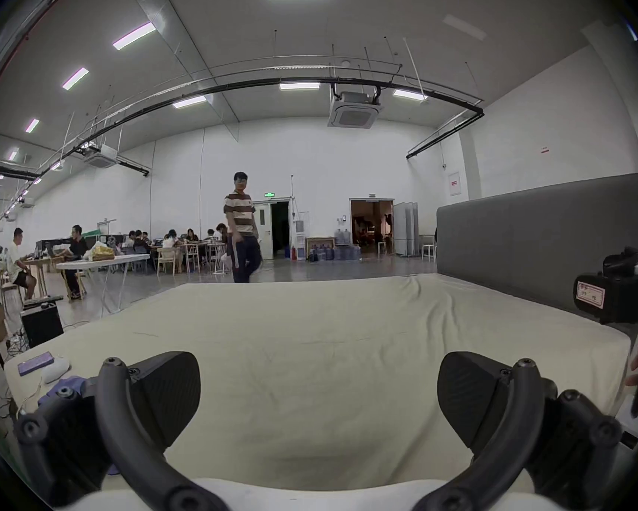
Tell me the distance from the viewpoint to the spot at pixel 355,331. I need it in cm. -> 66.1 cm.
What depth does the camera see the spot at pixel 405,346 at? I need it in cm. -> 53.2 cm.
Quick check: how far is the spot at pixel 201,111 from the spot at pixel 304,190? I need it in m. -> 4.671 m.
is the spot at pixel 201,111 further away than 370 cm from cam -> Yep.
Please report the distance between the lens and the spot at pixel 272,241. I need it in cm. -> 718.1 cm.
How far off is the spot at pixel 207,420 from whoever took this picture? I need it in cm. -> 27.3 cm.
